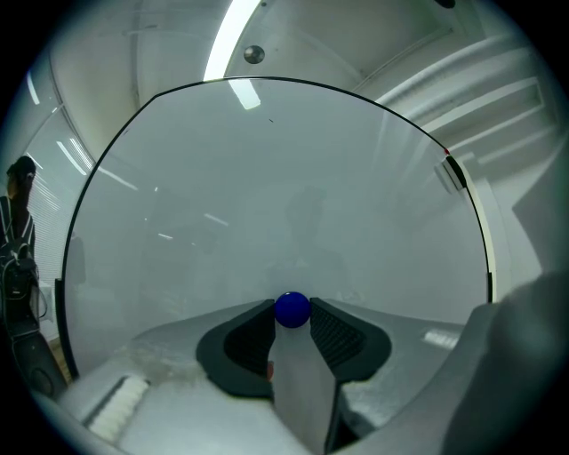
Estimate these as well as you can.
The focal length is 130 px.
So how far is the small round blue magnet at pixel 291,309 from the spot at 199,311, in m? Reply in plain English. The small round blue magnet at pixel 291,309 and the spot at 199,311 are 0.078 m apart.
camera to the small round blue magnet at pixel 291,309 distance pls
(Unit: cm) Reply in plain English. The distance from the camera to the small round blue magnet at pixel 291,309 is 9.8 cm.
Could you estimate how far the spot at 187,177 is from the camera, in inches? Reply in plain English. The spot at 187,177 is at a depth of 5.0 in.
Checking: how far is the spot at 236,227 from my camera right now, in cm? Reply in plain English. Seen from the camera, the spot at 236,227 lies at a depth of 11.7 cm.
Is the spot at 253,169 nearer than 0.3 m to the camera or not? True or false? true
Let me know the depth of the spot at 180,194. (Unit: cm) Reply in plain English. Looking through the camera, the spot at 180,194 is about 12.0 cm away.
